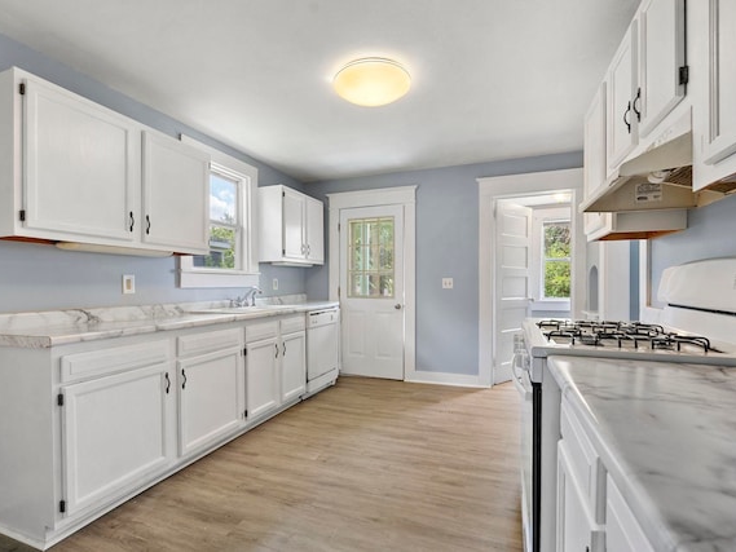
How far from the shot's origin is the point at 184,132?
2.99 metres

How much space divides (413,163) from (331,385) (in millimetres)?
2516

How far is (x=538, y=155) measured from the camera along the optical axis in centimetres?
385

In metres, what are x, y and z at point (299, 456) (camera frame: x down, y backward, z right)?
(1.15, -2.44, -0.44)

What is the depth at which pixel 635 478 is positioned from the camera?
497 millimetres

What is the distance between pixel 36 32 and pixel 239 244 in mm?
1992

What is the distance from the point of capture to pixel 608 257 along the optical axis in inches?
123

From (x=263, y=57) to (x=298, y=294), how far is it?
2.85 m

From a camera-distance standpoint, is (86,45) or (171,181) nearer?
(86,45)

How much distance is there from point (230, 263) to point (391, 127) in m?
1.86

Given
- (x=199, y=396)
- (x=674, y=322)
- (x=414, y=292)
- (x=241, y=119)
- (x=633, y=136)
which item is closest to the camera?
(x=633, y=136)

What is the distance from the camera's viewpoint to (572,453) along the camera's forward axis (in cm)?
96

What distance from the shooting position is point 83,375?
1.67 m

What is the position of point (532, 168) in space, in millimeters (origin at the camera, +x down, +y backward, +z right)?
(-1073, -3878, 1637)

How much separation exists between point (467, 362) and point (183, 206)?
122 inches

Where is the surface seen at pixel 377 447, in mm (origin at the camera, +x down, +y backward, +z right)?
(1152, -2578, 59)

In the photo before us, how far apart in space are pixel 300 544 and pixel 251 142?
3023mm

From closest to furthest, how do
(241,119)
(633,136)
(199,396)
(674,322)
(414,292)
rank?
1. (633,136)
2. (674,322)
3. (199,396)
4. (241,119)
5. (414,292)

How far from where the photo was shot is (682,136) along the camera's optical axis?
1164 millimetres

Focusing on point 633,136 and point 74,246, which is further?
point 74,246

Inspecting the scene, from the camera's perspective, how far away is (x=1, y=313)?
1826 millimetres

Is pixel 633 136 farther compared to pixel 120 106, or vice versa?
pixel 120 106

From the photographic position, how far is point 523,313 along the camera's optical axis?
4.37m
